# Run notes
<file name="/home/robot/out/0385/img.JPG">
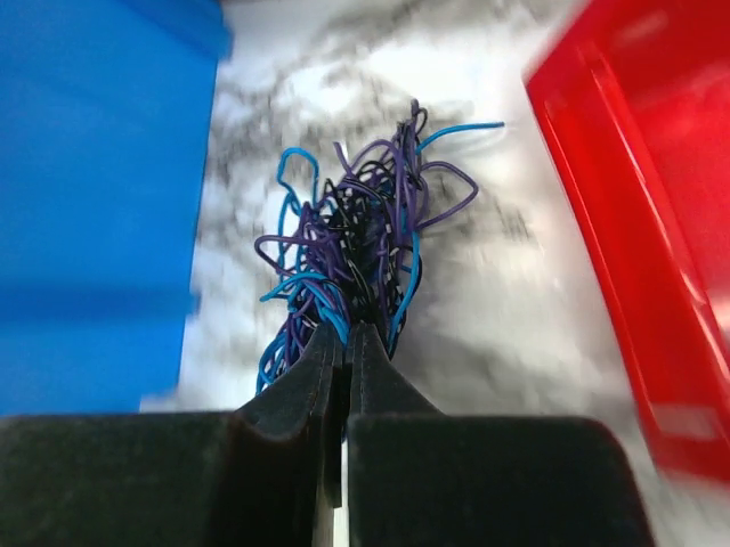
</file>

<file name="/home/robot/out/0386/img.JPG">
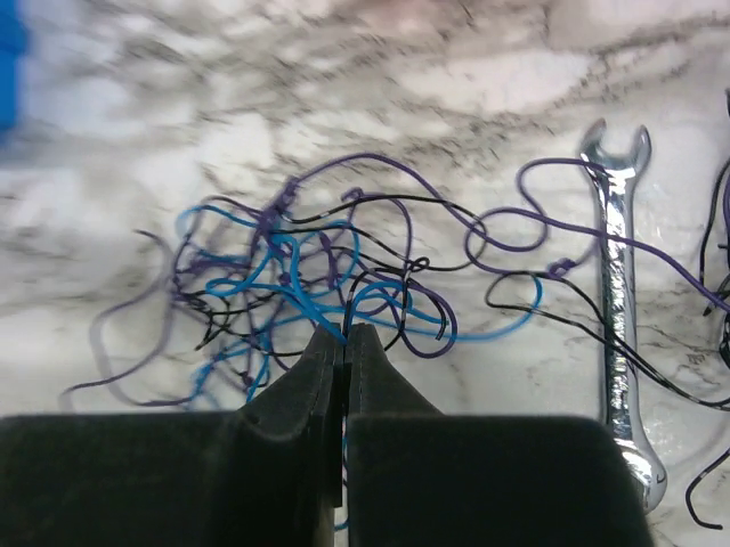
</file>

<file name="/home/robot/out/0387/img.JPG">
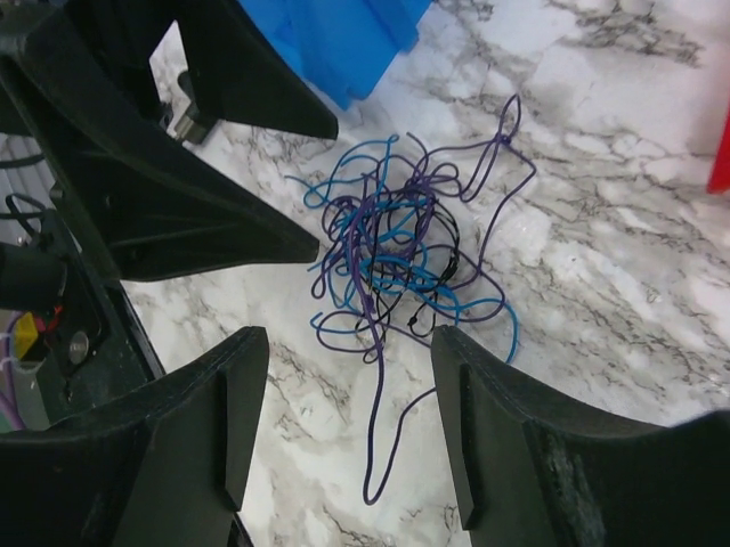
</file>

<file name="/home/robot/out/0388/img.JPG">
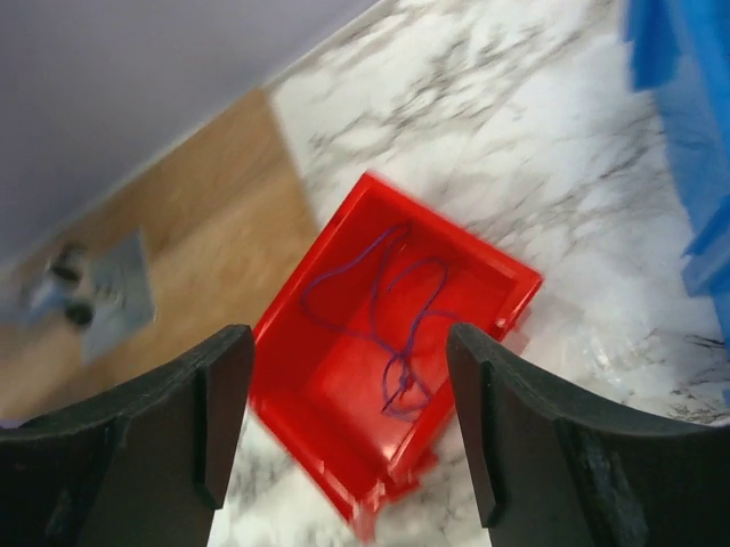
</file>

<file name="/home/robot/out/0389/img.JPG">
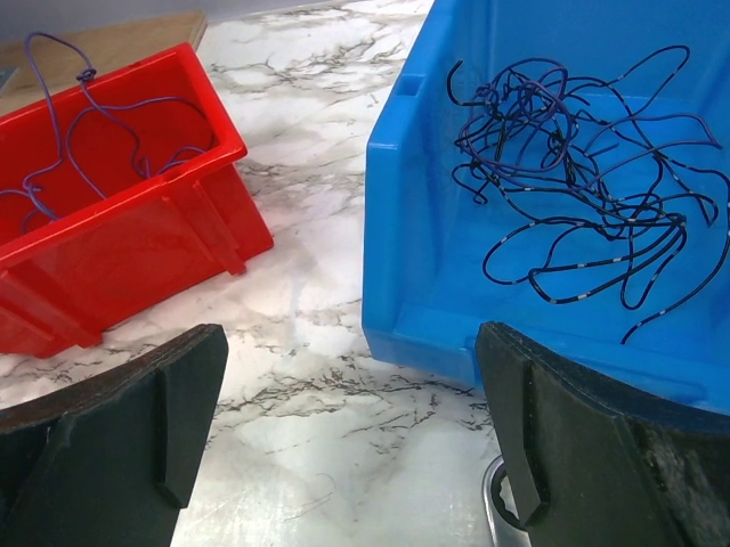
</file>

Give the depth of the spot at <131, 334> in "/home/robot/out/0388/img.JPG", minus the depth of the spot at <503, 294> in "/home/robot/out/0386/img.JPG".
22.0 cm.

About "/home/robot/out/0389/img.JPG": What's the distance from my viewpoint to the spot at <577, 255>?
22.8 cm.

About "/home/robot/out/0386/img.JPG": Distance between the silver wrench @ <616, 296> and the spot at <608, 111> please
7.3 cm.

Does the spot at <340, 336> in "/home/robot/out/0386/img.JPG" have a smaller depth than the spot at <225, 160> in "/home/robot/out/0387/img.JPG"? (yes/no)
Yes.

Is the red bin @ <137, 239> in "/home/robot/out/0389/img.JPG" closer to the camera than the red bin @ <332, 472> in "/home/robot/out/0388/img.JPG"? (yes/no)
Yes.

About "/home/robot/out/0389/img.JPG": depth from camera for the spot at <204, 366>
13.0 cm.

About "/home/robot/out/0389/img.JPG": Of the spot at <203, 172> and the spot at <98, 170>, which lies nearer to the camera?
The spot at <203, 172>.

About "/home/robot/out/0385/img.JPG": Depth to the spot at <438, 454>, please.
3.2 cm.

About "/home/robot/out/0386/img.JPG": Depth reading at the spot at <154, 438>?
3.3 cm.

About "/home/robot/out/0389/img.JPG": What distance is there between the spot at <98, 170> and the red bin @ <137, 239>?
10.9 cm.

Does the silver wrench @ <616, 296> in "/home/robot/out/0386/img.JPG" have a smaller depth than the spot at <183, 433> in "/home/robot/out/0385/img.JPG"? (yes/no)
No.

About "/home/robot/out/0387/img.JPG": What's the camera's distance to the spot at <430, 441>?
24.6 cm.

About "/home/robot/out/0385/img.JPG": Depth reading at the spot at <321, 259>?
15.1 cm.

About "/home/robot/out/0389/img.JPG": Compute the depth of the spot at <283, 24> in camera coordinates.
42.2 cm.

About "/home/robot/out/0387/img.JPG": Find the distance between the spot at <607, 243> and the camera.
22.3 cm.

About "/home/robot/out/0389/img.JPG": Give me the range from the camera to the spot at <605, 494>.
7.2 cm.

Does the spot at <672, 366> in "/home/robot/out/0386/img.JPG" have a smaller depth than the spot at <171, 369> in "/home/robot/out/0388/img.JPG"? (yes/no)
No.

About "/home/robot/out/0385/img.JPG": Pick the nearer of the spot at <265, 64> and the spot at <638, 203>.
The spot at <638, 203>.

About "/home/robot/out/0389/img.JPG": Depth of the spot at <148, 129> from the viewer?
28.1 cm.

